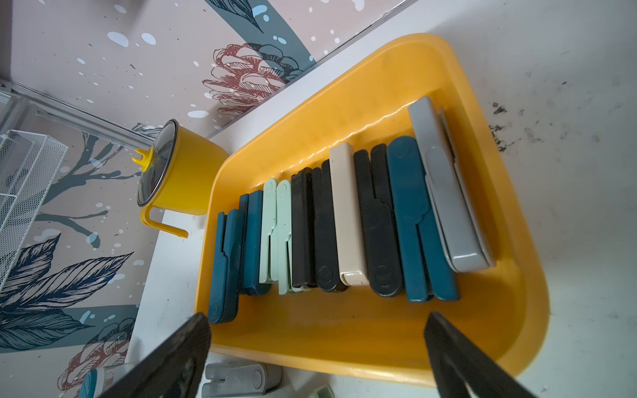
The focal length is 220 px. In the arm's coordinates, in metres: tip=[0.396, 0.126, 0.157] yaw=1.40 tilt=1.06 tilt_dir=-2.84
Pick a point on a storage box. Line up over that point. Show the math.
Storage box: pixel (345, 103)
Where the gripper would land: (420, 315)
Offset right in the image ~ -0.029 m
Offset up in the image ~ 0.202 m
Image right, in the arm's axes = (cos(yaw), sin(yaw)) = (cos(1.40), sin(1.40)) = (0.170, 0.985)
Image up, in the arm's axes = (-sin(yaw), cos(yaw)) = (-0.985, 0.170)
Move = offset right * image right + offset up * image up = -0.029 * (0.170, 0.985) + 0.202 * (-0.985, 0.170) = (-0.204, 0.006) m
Goal = tip + move = (0.396, 0.126) + (-0.204, 0.006) = (0.192, 0.132) m
Distance to move = sqrt((-0.204)**2 + 0.006**2) = 0.204 m
Lined up to begin with (within 0.02 m)? 0.204 >= 0.02, so no
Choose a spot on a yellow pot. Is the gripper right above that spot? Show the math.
Yellow pot: pixel (182, 172)
Where the gripper would land: (420, 315)
Offset right in the image ~ -0.348 m
Offset up in the image ~ 0.212 m
Image right, in the arm's axes = (cos(yaw), sin(yaw)) = (cos(1.40), sin(1.40)) = (0.170, 0.985)
Image up, in the arm's axes = (-sin(yaw), cos(yaw)) = (-0.985, 0.170)
Move = offset right * image right + offset up * image up = -0.348 * (0.170, 0.985) + 0.212 * (-0.985, 0.170) = (-0.268, -0.307) m
Goal = tip + move = (0.396, 0.126) + (-0.268, -0.307) = (0.128, -0.181) m
Distance to move = sqrt((-0.268)**2 + (-0.307)**2) = 0.408 m
Lined up (within 0.02 m)? 0.408 >= 0.02, so no
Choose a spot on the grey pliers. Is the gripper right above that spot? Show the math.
Grey pliers: pixel (237, 377)
Where the gripper would land: (420, 315)
Offset right in the image ~ -0.222 m
Offset up in the image ~ -0.070 m
Image right, in the arm's axes = (cos(yaw), sin(yaw)) = (cos(1.40), sin(1.40)) = (0.170, 0.985)
Image up, in the arm's axes = (-sin(yaw), cos(yaw)) = (-0.985, 0.170)
Move = offset right * image right + offset up * image up = -0.222 * (0.170, 0.985) + (-0.070) * (-0.985, 0.170) = (0.031, -0.231) m
Goal = tip + move = (0.396, 0.126) + (0.031, -0.231) = (0.427, -0.105) m
Distance to move = sqrt(0.031**2 + (-0.231)**2) = 0.233 m
Lined up (within 0.02 m)? 0.233 >= 0.02, so no
